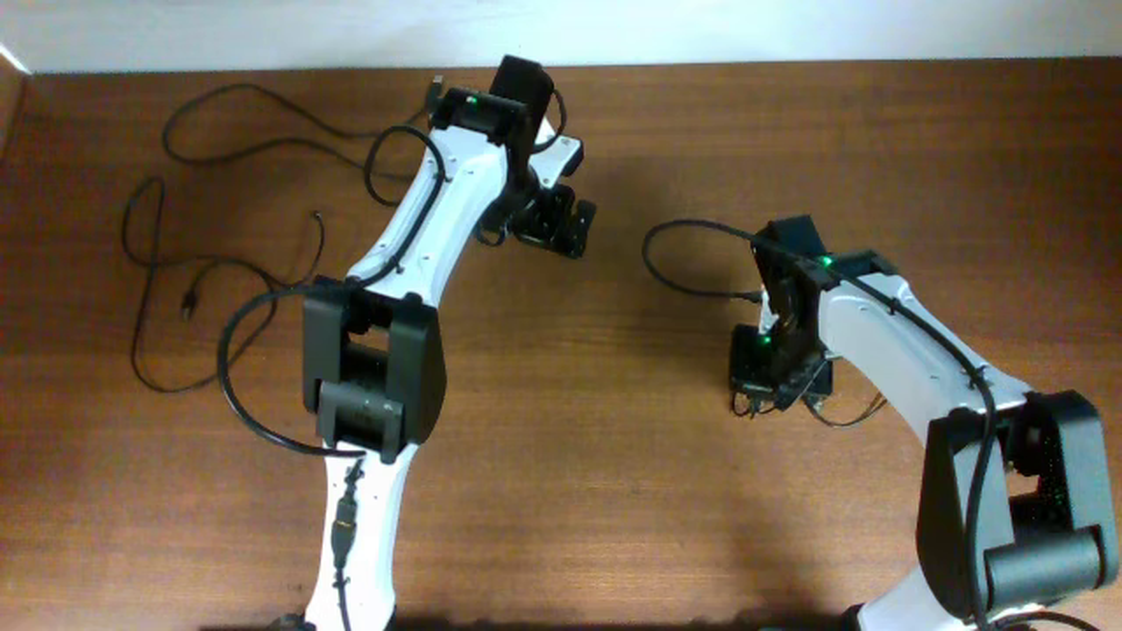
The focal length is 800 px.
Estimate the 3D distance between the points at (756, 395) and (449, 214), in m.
0.379
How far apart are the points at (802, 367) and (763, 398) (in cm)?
7.0
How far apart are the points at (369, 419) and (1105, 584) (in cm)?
48.2
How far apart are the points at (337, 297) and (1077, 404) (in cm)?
46.6
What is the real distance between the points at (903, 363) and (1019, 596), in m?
0.154
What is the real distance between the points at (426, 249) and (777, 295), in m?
0.298
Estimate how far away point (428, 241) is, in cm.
59.0
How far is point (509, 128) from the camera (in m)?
0.658
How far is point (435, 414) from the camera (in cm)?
62.1
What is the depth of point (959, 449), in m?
0.450
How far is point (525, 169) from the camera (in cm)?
71.8
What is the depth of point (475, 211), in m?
0.652
